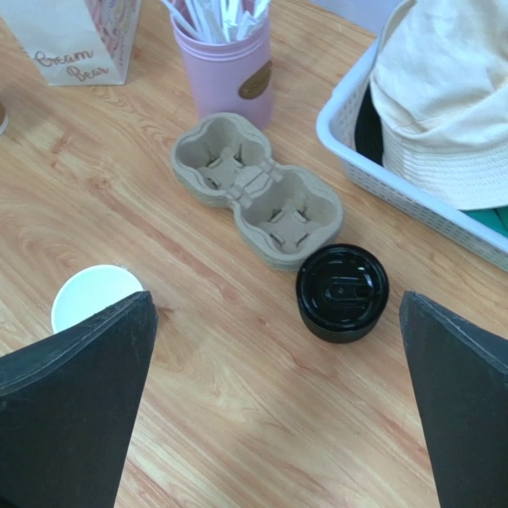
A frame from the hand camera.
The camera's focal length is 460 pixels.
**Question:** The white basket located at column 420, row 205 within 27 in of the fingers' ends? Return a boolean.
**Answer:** true

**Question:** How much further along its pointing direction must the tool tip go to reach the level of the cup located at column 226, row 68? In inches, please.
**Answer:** About 15.2 in along the axis.

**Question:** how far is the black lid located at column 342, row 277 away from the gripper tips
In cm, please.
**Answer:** 32.0 cm from the fingertips.

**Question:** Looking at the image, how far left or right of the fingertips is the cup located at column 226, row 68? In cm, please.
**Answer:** Estimate: 5.7 cm left.

